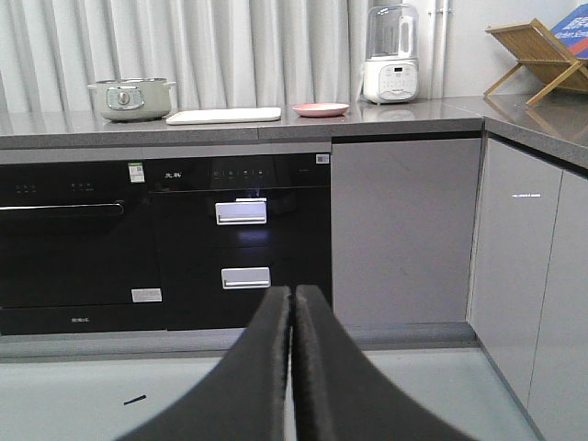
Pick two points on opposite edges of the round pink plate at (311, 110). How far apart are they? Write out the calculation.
Real size ≈ 17.1 cm
Endpoints: (294, 110), (345, 110)
Size in the image = 345 - 294 = 51 px
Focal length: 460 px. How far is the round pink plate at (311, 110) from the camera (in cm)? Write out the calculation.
Depth = focal length × real size / size in the image = 460 × 17.1 / 51 = 154.2 cm
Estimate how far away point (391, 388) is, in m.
0.074
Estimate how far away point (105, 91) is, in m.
1.520
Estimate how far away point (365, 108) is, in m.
1.672
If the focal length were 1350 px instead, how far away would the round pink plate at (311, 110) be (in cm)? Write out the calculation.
Depth = focal length × real size / size in the image = 1350 × 17.1 / 51 = 452.6 cm
